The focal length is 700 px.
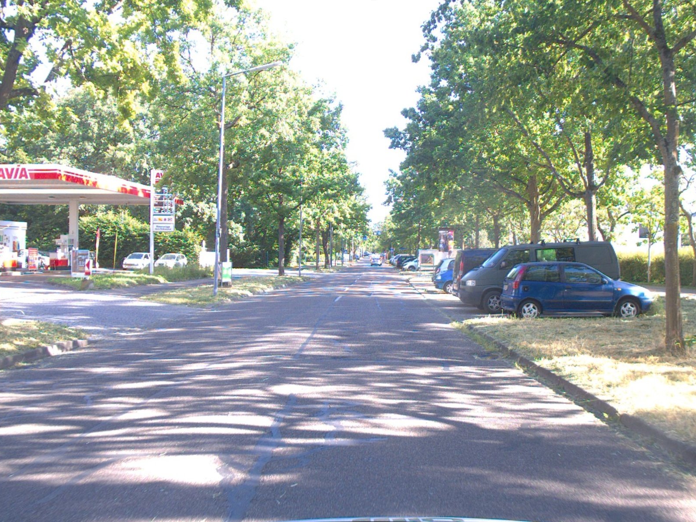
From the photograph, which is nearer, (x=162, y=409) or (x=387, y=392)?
(x=162, y=409)

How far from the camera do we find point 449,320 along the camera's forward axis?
59.2 ft

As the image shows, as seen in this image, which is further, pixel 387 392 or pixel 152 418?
pixel 387 392

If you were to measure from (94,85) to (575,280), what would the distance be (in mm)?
12484

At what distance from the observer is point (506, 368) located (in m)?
10.4

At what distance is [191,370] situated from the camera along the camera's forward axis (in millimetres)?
10179

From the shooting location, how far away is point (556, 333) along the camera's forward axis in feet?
43.9

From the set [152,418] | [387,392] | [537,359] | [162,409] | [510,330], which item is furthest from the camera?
[510,330]

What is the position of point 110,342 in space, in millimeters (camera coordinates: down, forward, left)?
(1662, 15308, 5101)

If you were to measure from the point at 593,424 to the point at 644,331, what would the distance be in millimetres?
8272

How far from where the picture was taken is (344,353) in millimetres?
11534

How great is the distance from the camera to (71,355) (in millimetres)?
13058

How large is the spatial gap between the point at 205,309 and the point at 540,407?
17.7 meters

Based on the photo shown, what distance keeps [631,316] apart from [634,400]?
10.0 meters

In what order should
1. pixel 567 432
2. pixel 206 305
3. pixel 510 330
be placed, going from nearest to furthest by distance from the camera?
pixel 567 432, pixel 510 330, pixel 206 305

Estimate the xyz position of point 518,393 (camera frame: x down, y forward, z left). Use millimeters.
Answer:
(1508, 8339, -2038)

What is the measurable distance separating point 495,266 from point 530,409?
1308cm

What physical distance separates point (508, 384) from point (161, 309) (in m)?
16.5

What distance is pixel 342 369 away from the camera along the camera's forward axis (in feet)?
32.2

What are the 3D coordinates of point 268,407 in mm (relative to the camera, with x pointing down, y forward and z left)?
(1440, 7261, 817)

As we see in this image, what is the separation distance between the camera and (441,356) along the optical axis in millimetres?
11534

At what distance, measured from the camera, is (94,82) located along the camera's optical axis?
55.8 ft

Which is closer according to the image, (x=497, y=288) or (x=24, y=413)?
(x=24, y=413)
